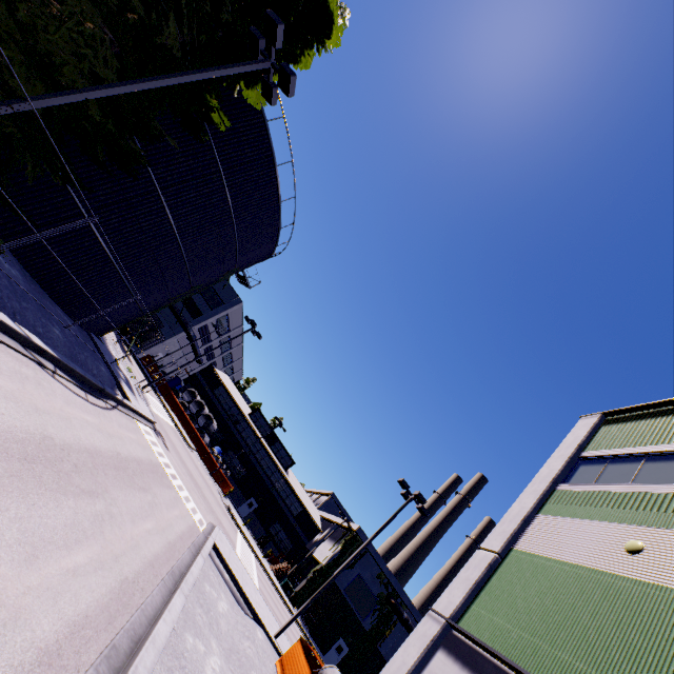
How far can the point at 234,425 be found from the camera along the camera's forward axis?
5091cm

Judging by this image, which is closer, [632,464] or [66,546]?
[66,546]

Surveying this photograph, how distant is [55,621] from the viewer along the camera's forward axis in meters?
4.33

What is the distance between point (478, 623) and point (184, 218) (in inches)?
753

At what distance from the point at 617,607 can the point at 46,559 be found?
10.5m

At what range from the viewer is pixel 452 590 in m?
10.3

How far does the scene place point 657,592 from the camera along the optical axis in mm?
6727

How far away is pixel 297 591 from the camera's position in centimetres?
3703

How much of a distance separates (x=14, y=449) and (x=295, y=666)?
13.0 m

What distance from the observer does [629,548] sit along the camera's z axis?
7.89 meters

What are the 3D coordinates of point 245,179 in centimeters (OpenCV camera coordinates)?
(-474, -819, 1753)

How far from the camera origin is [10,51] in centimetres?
829

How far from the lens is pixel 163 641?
5.92m

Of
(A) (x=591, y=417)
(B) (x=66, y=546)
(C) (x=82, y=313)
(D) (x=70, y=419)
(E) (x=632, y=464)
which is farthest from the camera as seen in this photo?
(C) (x=82, y=313)

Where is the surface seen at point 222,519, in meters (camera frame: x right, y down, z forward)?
(-9.12, 14.58, 26.89)

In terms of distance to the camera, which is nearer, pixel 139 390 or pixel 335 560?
pixel 139 390

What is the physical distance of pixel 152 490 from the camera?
12430 millimetres

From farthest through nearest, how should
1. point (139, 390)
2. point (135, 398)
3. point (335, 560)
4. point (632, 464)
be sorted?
point (335, 560), point (139, 390), point (135, 398), point (632, 464)

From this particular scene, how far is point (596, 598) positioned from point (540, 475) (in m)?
5.57

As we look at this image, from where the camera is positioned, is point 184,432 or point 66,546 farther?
point 184,432

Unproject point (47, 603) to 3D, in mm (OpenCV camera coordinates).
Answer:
(-3770, 3481, 4395)

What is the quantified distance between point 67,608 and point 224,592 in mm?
12283

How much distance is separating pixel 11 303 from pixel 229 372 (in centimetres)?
6619
